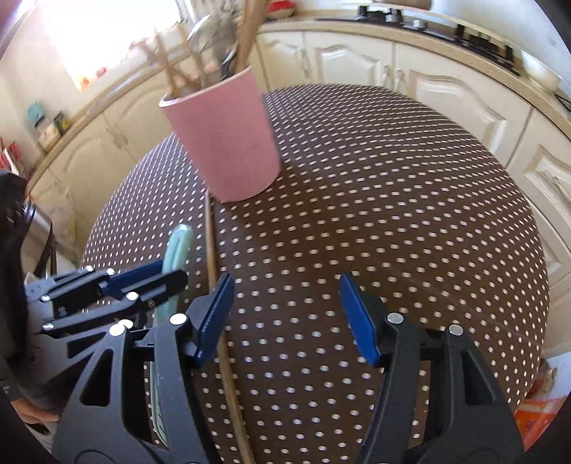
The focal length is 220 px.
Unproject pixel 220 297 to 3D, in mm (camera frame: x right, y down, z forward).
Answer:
(-31, 36, 94)

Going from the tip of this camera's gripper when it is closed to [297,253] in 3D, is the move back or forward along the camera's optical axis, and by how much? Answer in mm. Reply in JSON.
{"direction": "forward", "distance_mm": 36}

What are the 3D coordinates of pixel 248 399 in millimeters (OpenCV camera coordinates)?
(-25, 118, 106)

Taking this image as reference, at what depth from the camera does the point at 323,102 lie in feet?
0.962

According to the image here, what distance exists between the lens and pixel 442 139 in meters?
0.210

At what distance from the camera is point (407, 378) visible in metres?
0.044

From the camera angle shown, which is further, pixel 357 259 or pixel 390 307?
pixel 357 259

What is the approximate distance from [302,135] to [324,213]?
0.119 m

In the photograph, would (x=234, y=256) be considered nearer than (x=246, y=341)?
No

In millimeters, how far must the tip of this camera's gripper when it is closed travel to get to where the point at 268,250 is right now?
46

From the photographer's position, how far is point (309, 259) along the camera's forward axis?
0.160 metres

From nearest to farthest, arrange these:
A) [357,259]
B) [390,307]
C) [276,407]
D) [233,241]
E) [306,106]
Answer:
[276,407] < [390,307] < [357,259] < [233,241] < [306,106]

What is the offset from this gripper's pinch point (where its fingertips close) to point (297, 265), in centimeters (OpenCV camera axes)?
(0.6, -0.3, 3.0)

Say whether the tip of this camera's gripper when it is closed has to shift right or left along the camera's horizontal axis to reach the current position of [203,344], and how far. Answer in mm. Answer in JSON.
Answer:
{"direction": "left", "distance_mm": 31}

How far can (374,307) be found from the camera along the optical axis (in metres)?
0.083

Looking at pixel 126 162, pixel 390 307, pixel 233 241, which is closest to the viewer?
pixel 390 307

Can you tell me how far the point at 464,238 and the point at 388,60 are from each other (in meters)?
0.596

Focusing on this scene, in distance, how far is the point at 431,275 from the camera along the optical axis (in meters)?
0.134

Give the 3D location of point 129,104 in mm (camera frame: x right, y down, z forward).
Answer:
(-731, -537, 719)

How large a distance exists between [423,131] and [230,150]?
0.759 ft

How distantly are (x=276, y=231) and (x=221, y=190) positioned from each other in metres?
0.065

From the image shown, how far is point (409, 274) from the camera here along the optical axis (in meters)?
0.139

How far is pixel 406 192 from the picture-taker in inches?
7.03

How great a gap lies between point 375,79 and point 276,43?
0.558m

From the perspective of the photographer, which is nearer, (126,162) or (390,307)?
(390,307)

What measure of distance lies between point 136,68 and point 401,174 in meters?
1.617

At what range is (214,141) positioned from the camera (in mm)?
149
